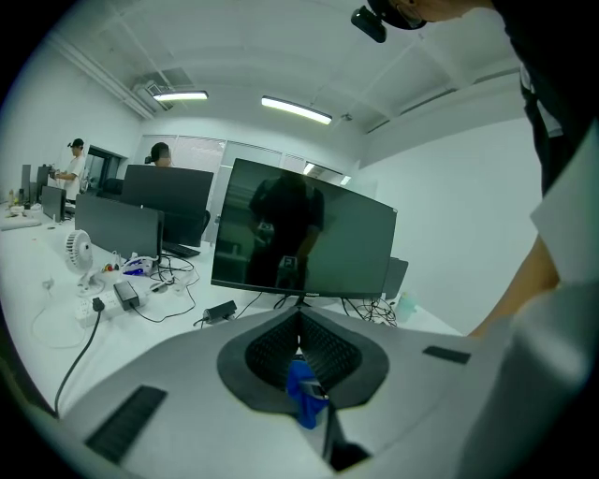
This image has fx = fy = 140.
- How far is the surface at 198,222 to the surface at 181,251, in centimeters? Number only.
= 26.5
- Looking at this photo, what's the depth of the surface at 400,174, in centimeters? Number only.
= 175.8
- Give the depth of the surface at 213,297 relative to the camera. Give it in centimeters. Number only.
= 44.3
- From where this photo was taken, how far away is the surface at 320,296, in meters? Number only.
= 0.438
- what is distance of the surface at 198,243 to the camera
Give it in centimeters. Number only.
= 59.6
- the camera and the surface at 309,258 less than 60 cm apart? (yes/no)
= Yes.
